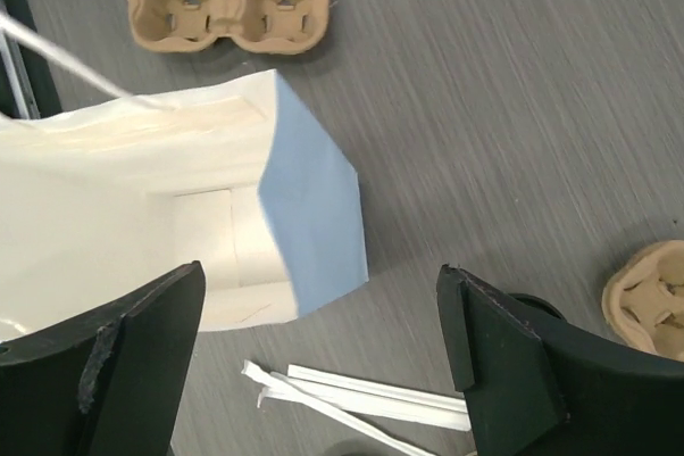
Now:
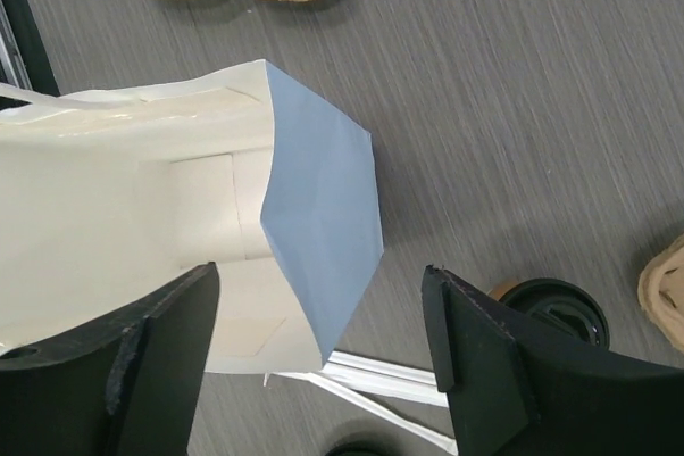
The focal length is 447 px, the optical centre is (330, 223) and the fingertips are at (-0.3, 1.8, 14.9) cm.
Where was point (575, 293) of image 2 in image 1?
[548, 310]
